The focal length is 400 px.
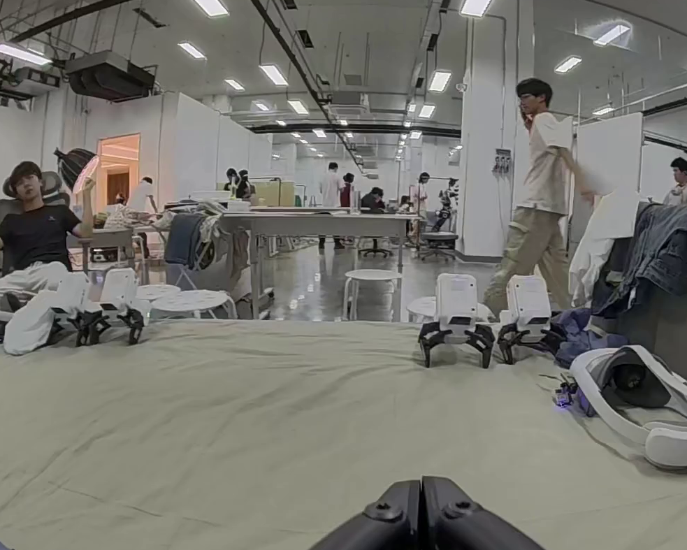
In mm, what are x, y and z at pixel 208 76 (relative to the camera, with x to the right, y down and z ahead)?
(-2871, -3979, 7279)

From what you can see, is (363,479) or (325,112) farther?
(325,112)

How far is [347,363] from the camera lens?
2.606ft

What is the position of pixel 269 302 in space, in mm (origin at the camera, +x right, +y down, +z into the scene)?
(-647, 233, 3428)

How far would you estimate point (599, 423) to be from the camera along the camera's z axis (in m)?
0.484

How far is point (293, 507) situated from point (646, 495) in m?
0.409

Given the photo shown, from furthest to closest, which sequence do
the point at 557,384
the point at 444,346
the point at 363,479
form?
the point at 444,346, the point at 557,384, the point at 363,479

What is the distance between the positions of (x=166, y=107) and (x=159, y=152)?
0.823 metres

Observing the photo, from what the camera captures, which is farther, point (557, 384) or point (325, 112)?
point (325, 112)

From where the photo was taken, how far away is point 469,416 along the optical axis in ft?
1.826

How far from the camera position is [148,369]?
2.506 feet

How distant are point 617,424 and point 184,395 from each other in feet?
2.252

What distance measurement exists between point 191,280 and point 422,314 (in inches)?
70.72

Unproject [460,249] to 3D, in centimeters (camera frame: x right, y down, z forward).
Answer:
(182.6, -41.2, 603.0)

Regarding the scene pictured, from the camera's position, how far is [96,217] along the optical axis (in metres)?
2.618

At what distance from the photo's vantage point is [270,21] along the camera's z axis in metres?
5.160

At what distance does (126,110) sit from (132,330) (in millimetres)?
7481

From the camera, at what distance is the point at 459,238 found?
19.796 ft

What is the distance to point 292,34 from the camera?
6.886m

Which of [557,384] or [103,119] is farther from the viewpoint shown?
[103,119]

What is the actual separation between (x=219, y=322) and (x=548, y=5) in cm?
755.9

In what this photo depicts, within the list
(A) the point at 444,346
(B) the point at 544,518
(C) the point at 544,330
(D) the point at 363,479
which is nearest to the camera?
(B) the point at 544,518

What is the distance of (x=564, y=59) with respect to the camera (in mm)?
6032
